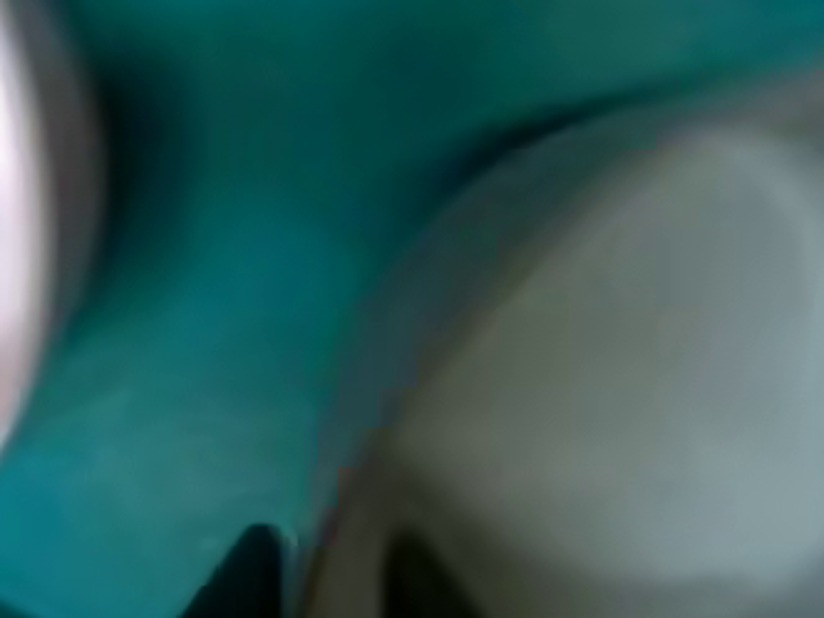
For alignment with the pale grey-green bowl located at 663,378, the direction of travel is right.
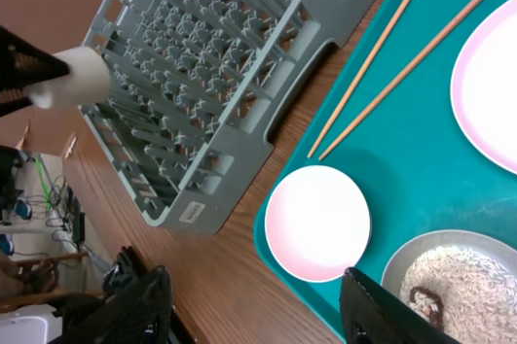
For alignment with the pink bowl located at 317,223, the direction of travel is right.
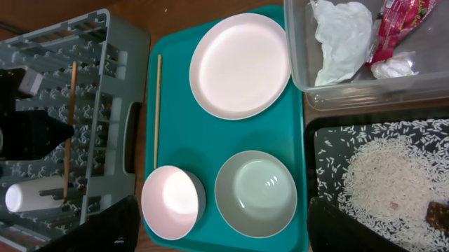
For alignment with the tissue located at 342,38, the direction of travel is right.
